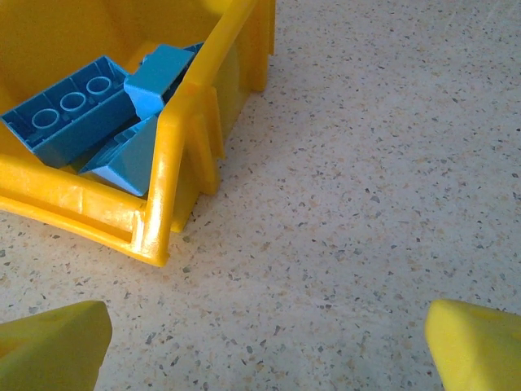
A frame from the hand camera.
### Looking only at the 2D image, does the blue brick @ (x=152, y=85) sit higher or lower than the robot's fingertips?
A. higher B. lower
A

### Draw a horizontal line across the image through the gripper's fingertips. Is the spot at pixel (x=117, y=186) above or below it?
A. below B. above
B

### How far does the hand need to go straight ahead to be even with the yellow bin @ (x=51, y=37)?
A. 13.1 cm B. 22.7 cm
A

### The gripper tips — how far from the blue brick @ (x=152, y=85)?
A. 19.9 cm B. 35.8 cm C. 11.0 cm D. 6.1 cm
C

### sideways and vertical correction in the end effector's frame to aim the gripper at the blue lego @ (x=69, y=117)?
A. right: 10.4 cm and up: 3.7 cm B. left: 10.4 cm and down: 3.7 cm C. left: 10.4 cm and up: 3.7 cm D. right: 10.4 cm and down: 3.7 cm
C

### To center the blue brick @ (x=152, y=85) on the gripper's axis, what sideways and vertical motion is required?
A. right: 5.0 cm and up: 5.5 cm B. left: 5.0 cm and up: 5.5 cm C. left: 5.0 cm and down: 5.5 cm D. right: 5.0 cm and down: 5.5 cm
B

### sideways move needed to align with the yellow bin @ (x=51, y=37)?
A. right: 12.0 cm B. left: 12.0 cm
B

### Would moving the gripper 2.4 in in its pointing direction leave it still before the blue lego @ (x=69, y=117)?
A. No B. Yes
B

